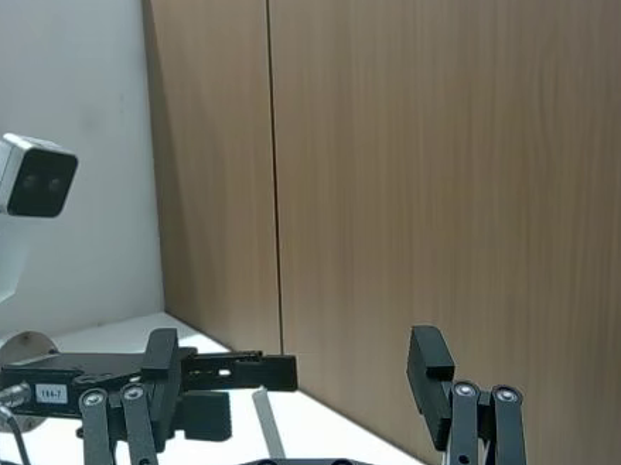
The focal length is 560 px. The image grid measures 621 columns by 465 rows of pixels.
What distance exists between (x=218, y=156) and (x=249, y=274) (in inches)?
6.87

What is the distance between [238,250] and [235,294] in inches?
2.81

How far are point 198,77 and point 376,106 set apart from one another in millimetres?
364

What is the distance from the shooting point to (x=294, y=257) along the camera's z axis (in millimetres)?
668

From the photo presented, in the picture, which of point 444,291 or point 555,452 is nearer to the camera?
point 555,452

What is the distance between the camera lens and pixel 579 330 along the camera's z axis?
0.408 metres

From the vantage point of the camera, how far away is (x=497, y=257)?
0.450 meters

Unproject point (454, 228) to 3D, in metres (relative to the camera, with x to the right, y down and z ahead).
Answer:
(0.119, -0.004, 0.477)

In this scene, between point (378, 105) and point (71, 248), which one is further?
point (71, 248)

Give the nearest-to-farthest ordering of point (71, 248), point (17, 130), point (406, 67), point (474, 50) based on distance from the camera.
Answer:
point (474, 50) → point (406, 67) → point (17, 130) → point (71, 248)

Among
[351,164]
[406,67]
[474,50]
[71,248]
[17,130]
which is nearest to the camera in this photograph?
[474,50]

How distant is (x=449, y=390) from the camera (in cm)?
15.8

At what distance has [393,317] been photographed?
55.0 cm

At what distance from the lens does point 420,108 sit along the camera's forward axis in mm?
486

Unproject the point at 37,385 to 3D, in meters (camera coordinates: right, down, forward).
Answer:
(-0.142, 0.080, 0.277)

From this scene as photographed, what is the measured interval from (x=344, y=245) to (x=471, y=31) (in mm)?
244

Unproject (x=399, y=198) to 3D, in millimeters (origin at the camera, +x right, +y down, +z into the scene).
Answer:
(81, -31, 521)

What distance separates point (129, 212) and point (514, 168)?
0.710 m

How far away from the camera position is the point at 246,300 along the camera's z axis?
78.3 centimetres

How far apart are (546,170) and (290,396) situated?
1.369 feet

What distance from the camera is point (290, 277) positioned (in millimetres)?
680

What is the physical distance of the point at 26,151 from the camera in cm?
28.3
